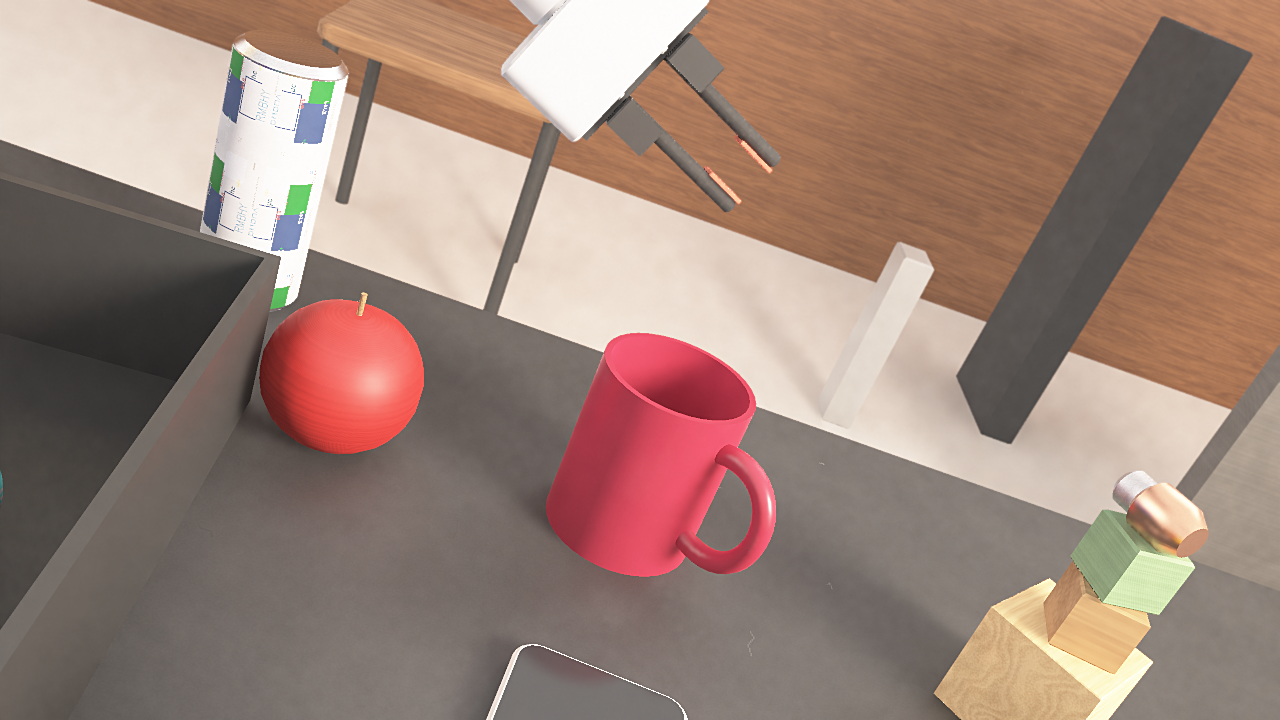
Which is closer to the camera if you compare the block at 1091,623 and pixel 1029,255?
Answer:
block at 1091,623
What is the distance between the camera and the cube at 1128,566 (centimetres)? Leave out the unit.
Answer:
41.6
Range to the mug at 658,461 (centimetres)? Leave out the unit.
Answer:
44.3
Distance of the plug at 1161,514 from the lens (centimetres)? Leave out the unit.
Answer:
40.9
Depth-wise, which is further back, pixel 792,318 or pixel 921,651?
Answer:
pixel 792,318
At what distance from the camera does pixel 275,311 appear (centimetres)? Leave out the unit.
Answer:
55.7
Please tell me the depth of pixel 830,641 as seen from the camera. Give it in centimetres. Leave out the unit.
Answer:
48.2
